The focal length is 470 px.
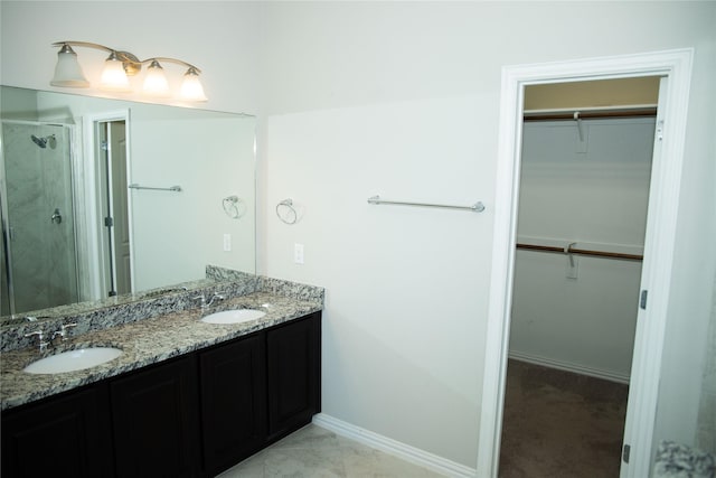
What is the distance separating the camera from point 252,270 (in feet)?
10.0

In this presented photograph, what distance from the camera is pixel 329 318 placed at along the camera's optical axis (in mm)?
2867

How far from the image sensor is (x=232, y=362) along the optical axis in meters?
2.36

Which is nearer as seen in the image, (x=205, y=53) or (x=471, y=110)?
(x=471, y=110)

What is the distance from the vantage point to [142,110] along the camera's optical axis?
2.41m

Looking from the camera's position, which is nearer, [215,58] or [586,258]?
[215,58]

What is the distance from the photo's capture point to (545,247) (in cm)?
394

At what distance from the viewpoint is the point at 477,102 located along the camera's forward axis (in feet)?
7.35

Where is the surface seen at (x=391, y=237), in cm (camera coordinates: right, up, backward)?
(18, 1, -256)

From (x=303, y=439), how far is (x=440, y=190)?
1.69 metres

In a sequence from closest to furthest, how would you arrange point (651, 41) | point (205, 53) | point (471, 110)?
1. point (651, 41)
2. point (471, 110)
3. point (205, 53)

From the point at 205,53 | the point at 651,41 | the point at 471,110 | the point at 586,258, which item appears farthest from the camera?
the point at 586,258

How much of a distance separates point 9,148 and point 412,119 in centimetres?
180

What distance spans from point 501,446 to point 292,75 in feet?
8.41

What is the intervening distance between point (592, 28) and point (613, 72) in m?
0.20

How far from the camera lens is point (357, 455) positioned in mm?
2678

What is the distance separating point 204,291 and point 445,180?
4.99 ft

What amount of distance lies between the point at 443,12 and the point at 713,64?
1.15 m

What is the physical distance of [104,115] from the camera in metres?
2.23

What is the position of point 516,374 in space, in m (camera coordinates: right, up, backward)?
(1.30, -1.11, -3.84)

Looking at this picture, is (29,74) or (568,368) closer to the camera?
(29,74)

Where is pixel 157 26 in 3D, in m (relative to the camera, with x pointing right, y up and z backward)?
(-1.04, 1.10, -2.42)

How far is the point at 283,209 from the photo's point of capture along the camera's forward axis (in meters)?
2.99
